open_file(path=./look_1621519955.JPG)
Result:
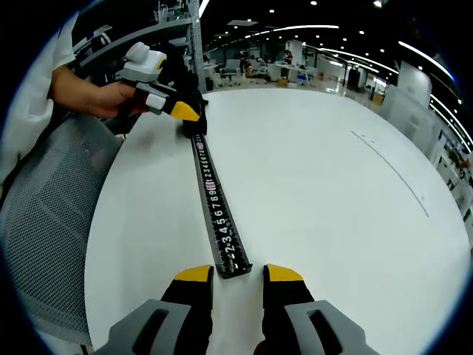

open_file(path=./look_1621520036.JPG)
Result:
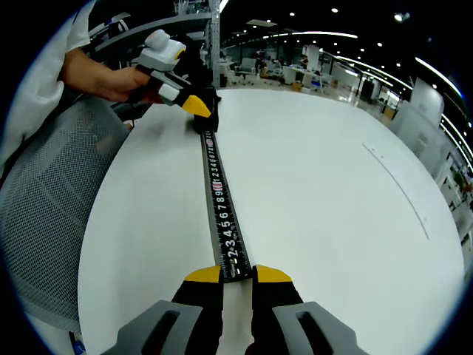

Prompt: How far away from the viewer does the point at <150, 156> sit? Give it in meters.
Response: 0.237 m

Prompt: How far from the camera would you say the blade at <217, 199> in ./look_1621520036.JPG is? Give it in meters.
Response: 0.170 m

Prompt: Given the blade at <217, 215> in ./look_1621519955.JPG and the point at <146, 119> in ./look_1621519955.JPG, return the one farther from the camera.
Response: The point at <146, 119> in ./look_1621519955.JPG

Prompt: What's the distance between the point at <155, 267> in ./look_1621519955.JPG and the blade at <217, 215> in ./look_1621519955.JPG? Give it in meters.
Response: 0.084 m

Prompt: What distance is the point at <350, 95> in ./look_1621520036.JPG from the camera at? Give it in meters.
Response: 3.547 m

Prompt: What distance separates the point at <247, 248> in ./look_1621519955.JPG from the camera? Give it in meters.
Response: 0.137 m

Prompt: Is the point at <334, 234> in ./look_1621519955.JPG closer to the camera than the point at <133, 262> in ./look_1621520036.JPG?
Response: Nope

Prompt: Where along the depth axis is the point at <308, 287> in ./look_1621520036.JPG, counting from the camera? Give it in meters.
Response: 0.112 m

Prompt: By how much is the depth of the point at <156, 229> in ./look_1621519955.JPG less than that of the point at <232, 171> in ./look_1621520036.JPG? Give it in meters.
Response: 0.063 m

